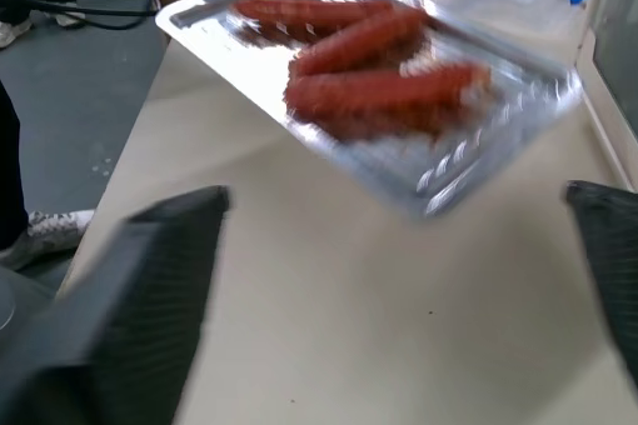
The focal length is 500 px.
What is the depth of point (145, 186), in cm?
31.3
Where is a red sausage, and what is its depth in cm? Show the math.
Pixel: (343, 51)
Edge pixels: (349, 26), (366, 60)
Size in pixels = sqrt((366 - 349)^2 + (60 - 26)^2) = 38 px
Actual size: about 2.3 cm
Distance from the camera = focal length * actual size / size in pixels = 500 * 2.3 / 38 = 30.3 cm
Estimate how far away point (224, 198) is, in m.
0.099
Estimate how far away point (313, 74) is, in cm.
26.5
